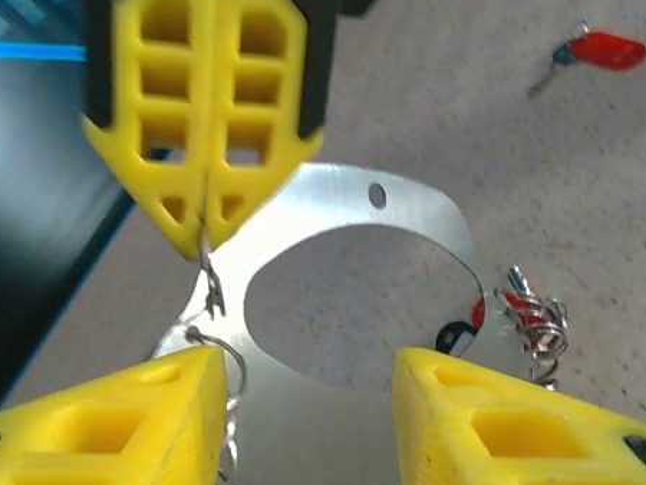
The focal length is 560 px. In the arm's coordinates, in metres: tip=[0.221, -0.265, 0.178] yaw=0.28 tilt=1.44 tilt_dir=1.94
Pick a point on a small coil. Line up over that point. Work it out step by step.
Small coil: pixel (531, 319)
Spot straight below the gripper: below the image
Gap right in the image ≈ 0.010 m
Gap up in the image ≈ 0.107 m
Image right, in the arm's axes = (cos(yaw), sin(yaw)) = (cos(0.28), sin(0.28)) = (0.961, 0.276)
Image up, in the arm's axes = (-sin(yaw), cos(yaw)) = (-0.276, 0.961)
Move = gap right × image right + gap up × image up = 0.010 × (0.961, 0.276) + 0.107 × (-0.276, 0.961) = (-0.020, 0.106) m
Target = tip + move = (0.221, -0.265) + (-0.020, 0.106) = (0.201, -0.159) m
Distance to move = √((-0.020)² + 0.106²) = 0.108 m
Lined up already (within 0.02 m)? 0.108 ≥ 0.02, so no
